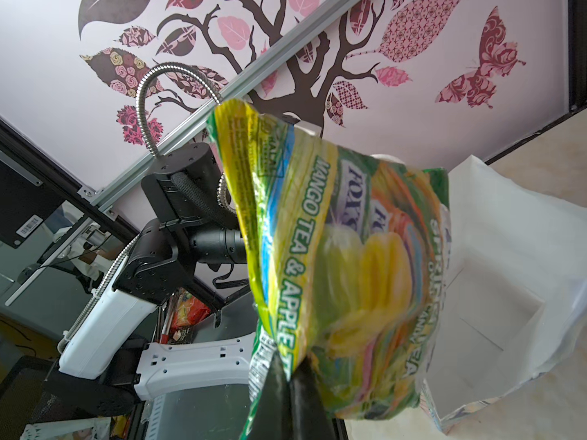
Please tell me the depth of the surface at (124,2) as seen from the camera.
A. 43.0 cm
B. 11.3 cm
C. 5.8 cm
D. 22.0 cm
A
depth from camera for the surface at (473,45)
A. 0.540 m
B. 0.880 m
A
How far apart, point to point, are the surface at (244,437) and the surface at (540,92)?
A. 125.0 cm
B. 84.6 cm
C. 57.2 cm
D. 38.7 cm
B
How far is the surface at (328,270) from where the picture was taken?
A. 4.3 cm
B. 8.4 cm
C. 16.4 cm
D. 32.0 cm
B
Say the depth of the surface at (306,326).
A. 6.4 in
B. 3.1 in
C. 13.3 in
B
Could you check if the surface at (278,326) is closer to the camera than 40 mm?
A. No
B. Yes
A
